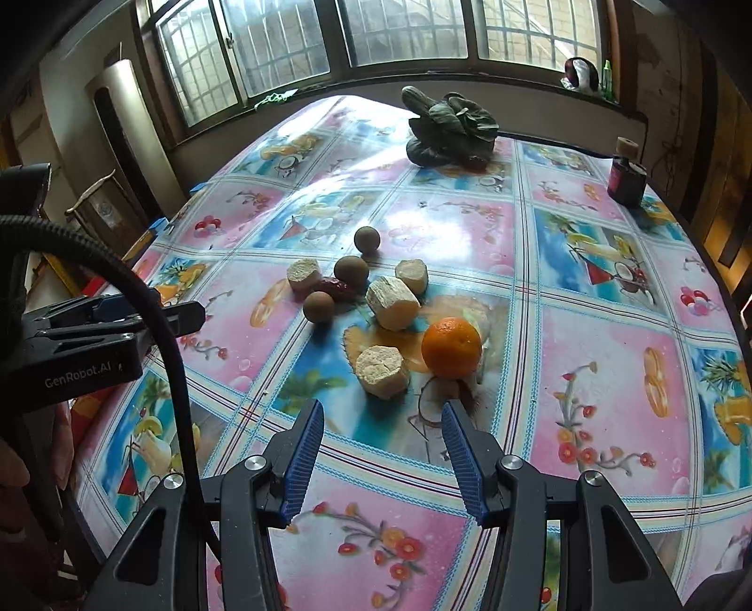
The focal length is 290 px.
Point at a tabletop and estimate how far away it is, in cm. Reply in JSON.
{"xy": [610, 357], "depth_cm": 14.7}
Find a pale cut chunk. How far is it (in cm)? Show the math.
Position in the image: (381, 371)
Opposite edges: (370, 347), (394, 395)
Size in the image = sqrt((394 - 370)^2 + (395 - 347)^2) = 54 px
Real size ≈ 3.1 cm
Depth = focal length * real size / size in the image = 290 * 3.1 / 54 = 16.6 cm
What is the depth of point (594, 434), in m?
0.123
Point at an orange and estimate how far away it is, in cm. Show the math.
Position in the image: (450, 346)
Opposite edges: (449, 380), (453, 317)
Size in the image = sqrt((453 - 449)^2 + (380 - 317)^2) = 63 px
Real size ≈ 3.4 cm
Depth = focal length * real size / size in the image = 290 * 3.4 / 63 = 15.7 cm
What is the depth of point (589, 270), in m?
0.195
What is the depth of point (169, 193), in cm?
139.3
